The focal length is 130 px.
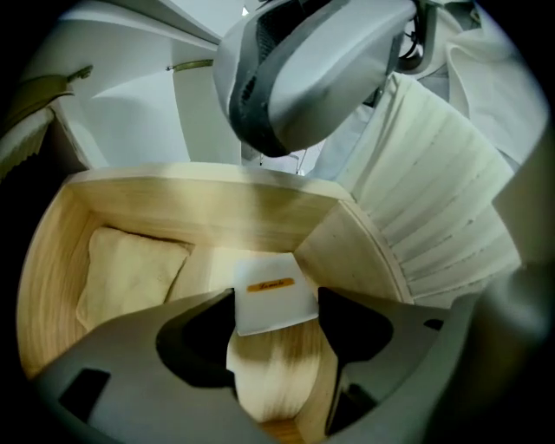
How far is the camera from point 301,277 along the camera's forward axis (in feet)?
0.349

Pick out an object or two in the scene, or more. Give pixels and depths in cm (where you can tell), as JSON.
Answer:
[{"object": "light wooden drawer", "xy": [208, 186]}, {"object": "grey shoe", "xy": [304, 68]}, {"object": "flat white makeup case", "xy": [272, 295], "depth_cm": 9.5}, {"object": "cream cloth pouch", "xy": [125, 272]}]

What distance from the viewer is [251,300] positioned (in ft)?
0.295

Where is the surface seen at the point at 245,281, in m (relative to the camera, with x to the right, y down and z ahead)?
(-0.026, 0.048, 0.101)

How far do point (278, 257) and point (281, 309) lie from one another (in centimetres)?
4.6

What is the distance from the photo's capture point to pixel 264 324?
0.076m

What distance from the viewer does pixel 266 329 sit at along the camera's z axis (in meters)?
0.074

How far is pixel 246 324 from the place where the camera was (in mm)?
75

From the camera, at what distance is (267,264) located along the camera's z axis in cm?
11.4

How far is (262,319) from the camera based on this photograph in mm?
79

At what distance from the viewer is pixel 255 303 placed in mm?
88

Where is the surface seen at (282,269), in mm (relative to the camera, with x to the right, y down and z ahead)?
(4, 40, 111)
